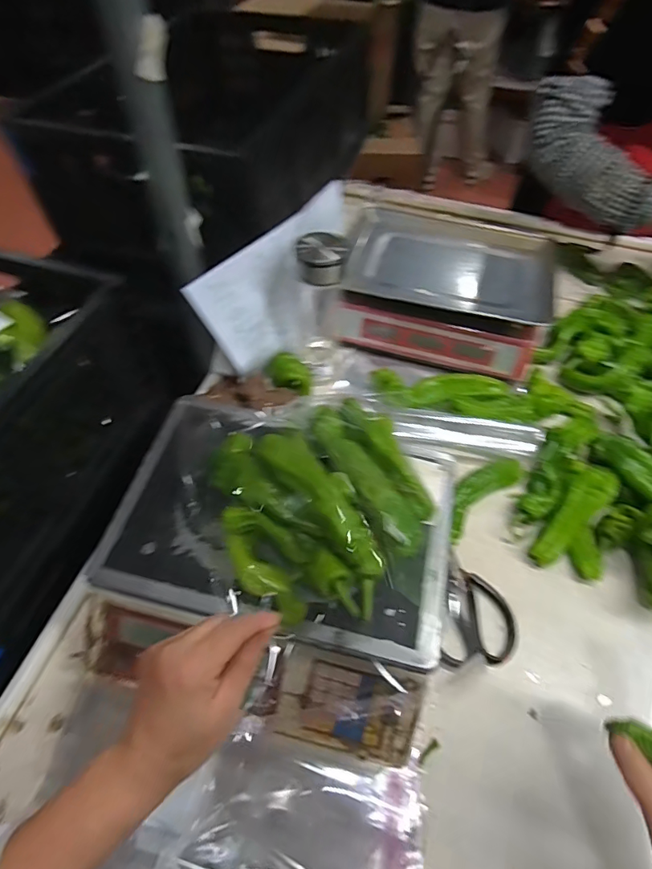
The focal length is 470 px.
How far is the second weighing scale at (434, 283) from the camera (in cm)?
80.7
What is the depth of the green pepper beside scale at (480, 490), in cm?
63.1
